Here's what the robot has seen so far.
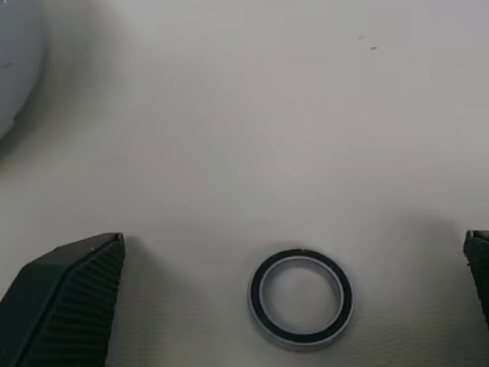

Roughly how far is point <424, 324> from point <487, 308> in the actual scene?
1.3 cm.

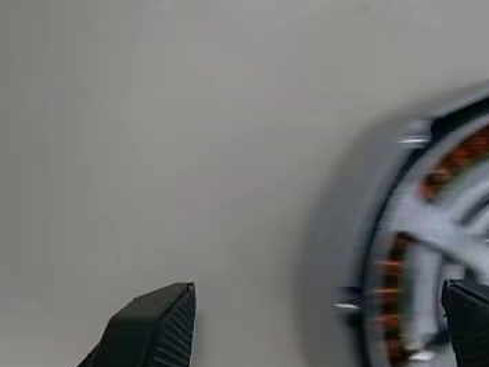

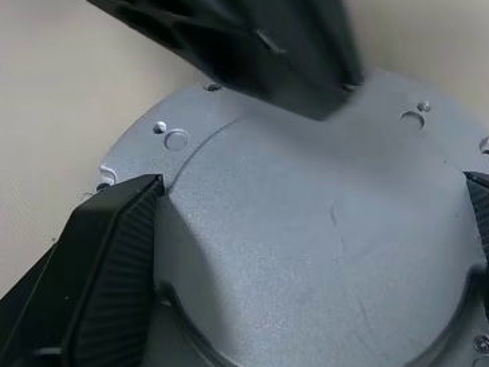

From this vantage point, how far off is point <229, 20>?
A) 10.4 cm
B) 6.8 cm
B)

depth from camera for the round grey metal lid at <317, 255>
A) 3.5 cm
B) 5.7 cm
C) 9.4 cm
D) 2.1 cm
C)

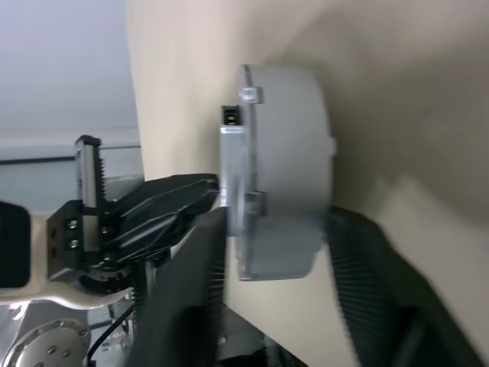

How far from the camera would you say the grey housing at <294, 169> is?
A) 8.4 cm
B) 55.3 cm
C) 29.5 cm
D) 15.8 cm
A)

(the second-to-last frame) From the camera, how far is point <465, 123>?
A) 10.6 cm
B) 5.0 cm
A)

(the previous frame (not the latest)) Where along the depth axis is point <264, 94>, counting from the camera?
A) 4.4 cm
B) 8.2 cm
B)

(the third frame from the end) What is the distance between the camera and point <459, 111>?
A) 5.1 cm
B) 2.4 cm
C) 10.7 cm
C)

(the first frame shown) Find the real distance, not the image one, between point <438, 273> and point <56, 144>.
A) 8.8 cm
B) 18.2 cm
A)

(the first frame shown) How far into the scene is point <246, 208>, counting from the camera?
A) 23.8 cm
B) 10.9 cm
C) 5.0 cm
B)

